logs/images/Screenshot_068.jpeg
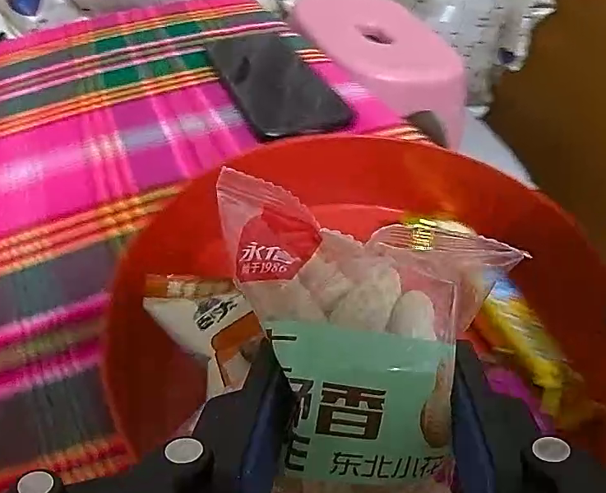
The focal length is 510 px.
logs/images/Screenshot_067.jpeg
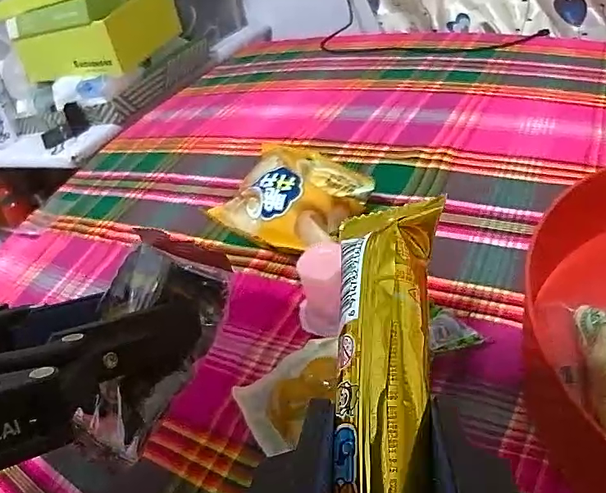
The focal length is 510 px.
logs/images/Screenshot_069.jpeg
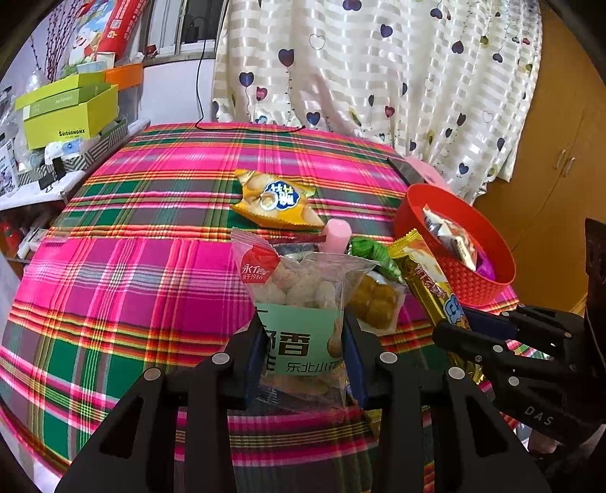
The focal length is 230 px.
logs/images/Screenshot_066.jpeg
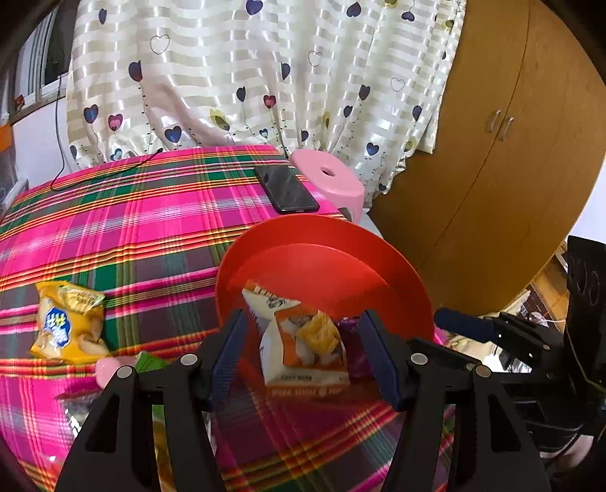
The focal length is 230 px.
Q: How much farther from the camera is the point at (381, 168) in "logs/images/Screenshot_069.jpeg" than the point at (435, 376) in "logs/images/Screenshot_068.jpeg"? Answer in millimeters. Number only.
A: 399
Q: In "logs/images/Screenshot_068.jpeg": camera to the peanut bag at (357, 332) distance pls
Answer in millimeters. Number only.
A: 102
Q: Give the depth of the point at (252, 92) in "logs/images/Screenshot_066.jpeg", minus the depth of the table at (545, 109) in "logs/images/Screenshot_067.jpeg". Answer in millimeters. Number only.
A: 126
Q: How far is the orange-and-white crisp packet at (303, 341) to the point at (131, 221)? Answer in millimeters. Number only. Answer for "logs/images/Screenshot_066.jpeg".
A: 300
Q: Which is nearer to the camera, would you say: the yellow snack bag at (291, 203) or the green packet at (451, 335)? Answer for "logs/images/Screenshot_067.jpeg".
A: green packet
